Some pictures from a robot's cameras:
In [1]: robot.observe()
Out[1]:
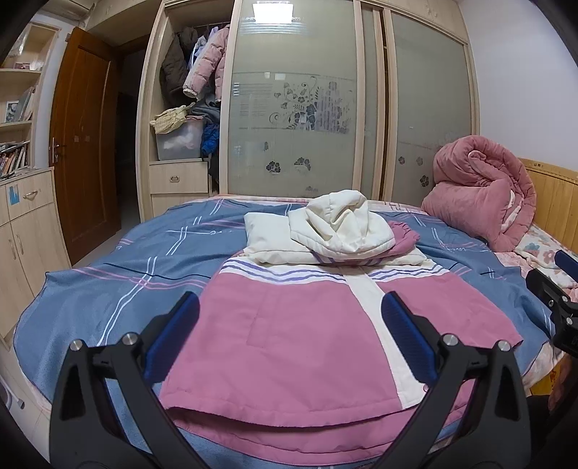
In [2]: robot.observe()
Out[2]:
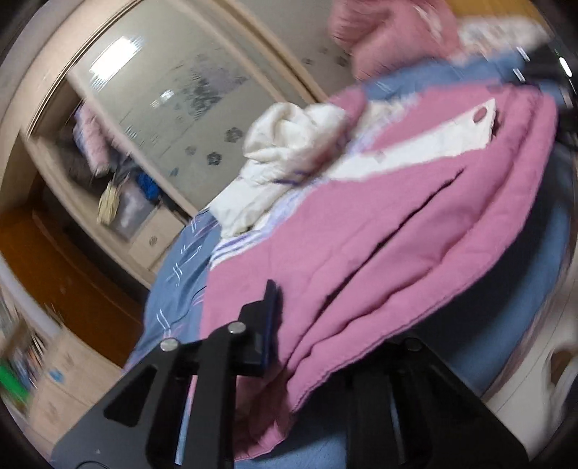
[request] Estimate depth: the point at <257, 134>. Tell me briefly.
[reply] 466 mm, roughly.
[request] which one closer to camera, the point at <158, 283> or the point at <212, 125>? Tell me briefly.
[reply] The nearer one is the point at <158, 283>.
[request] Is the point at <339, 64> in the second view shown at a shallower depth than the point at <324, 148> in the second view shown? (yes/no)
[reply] no
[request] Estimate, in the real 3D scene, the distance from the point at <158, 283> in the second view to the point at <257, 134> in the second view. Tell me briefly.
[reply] Somewhere around 601 mm.
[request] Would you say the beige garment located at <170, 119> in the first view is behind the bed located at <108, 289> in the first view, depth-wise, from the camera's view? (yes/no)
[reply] yes
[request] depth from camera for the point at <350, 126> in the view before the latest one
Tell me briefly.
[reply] Somewhere near 1184 mm.
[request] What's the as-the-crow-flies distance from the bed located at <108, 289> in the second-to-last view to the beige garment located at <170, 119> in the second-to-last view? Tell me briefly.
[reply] It comes to 1195 mm.
